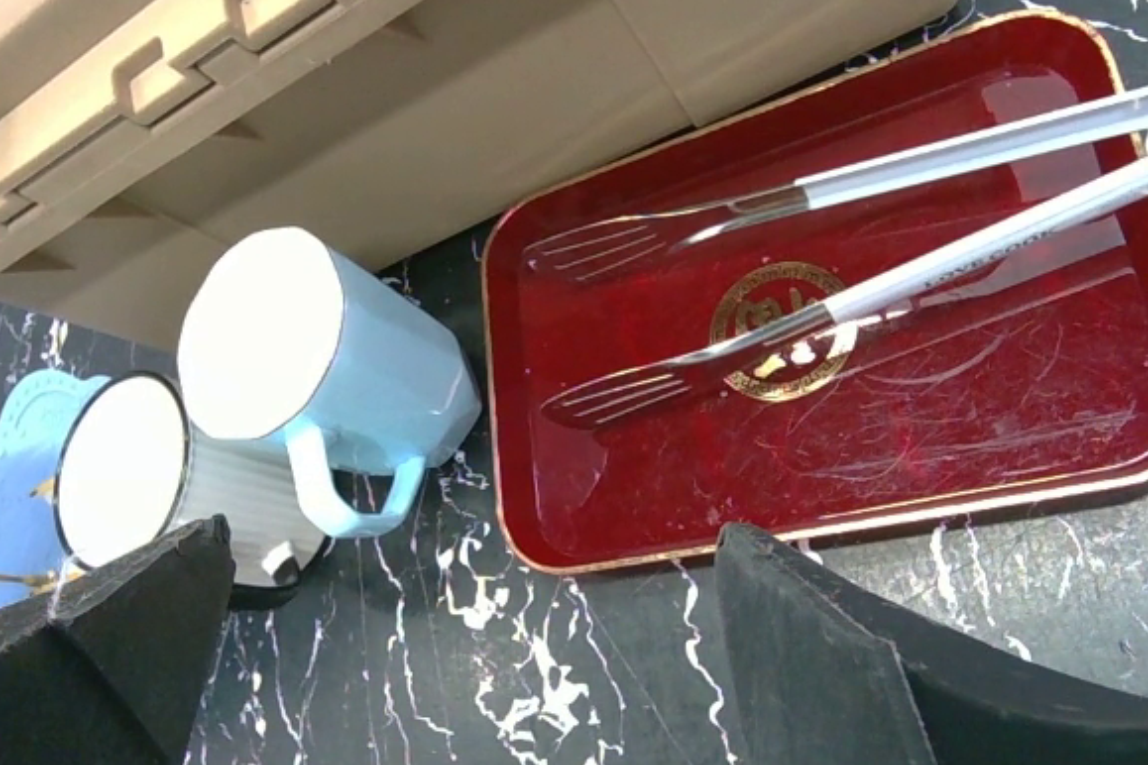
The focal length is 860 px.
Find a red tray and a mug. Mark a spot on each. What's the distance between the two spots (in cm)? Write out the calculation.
Red tray: at (1032, 393), depth ≈ 28.0 cm
Mug: at (320, 367), depth ≈ 29.4 cm
Difference in the image plane ≈ 23.6 cm
Depth difference = 29.4 − 28.0 = 1.4 cm
Straight-line distance = √(difference in the image plane² + depth difference²) = √(23.6² + 1.4²) = 23.6 cm
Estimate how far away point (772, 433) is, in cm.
32.0
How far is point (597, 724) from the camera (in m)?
0.332
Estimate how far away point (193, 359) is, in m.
0.328
